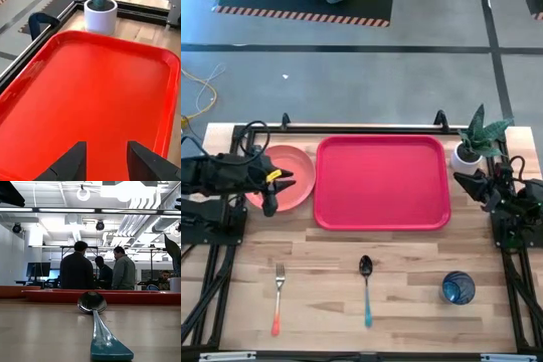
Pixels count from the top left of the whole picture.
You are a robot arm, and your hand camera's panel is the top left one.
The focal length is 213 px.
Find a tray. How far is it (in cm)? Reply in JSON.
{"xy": [82, 106], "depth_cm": 46.2}
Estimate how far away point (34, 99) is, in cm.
47.6
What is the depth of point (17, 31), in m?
2.355
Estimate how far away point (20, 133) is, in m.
0.419
